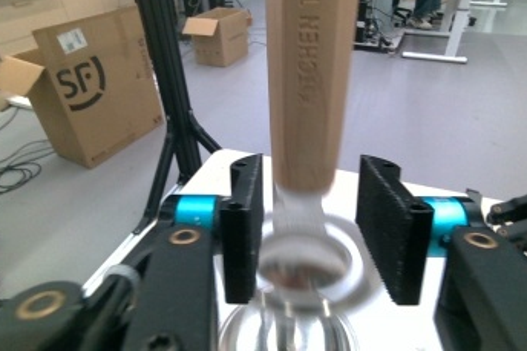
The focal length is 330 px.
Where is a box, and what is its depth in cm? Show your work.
Pixel: (83, 77)
Opposite edges: (60, 24), (94, 164)
Size in the image = sqrt((94 - 60)^2 + (164 - 24)^2) = 144 px
True size ≈ 63.6 cm
Distance = focal length * true size / size in the image = 330 * 63.6 / 144 = 145.8 cm
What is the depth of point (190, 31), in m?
2.584
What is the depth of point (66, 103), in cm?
140.9
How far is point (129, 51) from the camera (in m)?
1.607
